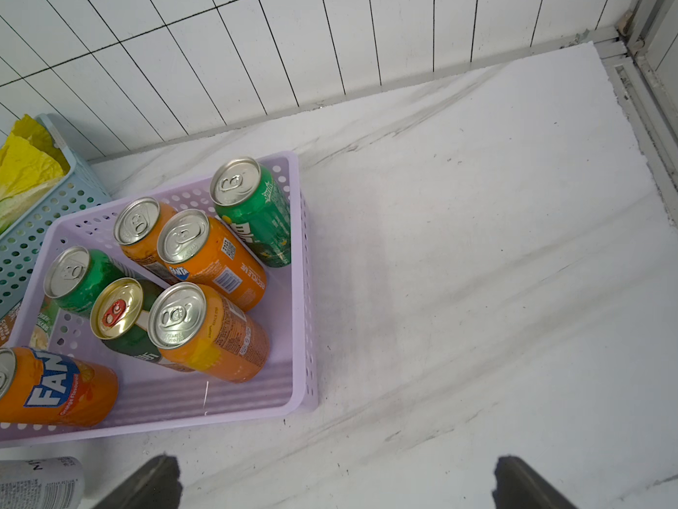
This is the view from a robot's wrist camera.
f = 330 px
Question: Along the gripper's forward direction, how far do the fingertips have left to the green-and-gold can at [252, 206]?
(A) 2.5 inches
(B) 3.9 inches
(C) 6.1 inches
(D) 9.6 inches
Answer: D

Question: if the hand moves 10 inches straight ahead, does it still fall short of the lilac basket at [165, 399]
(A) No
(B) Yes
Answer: A

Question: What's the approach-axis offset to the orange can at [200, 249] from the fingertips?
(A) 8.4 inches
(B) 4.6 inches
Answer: A

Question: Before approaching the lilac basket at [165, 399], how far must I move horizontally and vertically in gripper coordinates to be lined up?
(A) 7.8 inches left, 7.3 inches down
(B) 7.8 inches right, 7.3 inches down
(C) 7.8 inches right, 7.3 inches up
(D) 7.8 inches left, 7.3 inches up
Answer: A

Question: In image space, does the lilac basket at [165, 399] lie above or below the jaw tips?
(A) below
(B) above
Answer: B

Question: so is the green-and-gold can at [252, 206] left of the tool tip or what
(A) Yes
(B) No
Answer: A

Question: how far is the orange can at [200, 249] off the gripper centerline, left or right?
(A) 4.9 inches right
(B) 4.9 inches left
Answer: B

